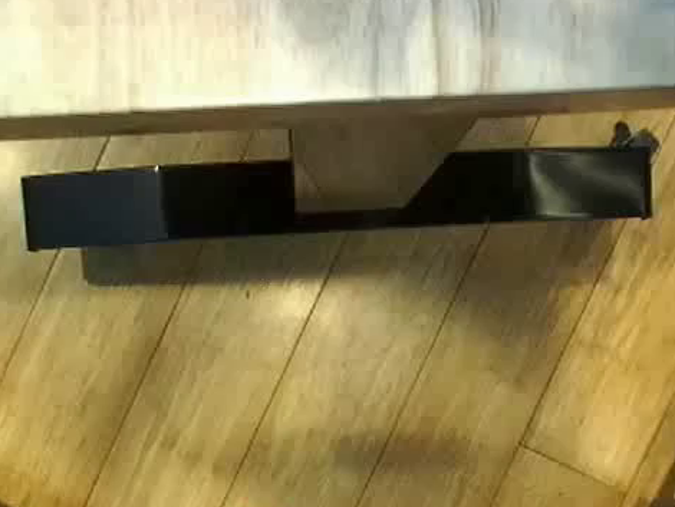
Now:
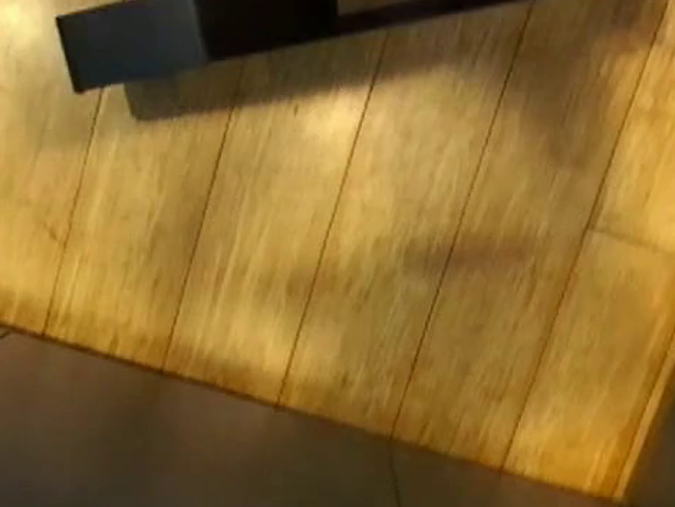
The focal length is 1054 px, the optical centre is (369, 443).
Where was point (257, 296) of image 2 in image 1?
[182, 471]
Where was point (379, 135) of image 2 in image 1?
[326, 330]
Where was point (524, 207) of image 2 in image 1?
[460, 417]
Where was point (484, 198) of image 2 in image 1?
[422, 404]
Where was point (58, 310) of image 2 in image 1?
out of view
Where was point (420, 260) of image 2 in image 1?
[351, 456]
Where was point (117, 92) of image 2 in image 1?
[72, 254]
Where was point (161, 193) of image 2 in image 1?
[101, 356]
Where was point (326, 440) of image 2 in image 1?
out of view
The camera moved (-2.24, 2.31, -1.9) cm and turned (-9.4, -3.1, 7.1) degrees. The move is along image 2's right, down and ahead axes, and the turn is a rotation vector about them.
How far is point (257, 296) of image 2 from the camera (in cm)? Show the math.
In image 1: (182, 471)
Lens distortion: small
Without the rotation = (182, 471) rotated by (9.4, 3.1, -7.1) degrees = (233, 318)
Parallax in x = 233 − 257 = -24 px
Pixels from centre = 233 − 369 = -136 px
Depth = (focal length × move right − pixels from centre × move ahead) / parallax = (1054 × (-2.24) − (-136) × (-1.9)) / (-24) = (-2360.96 − 258.4) / (-24) = -2619.36 / (-24) = 109.1 cm
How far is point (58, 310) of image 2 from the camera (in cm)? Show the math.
In image 1: out of view, so can't triangulate
Depth ≈ 109.2 cm
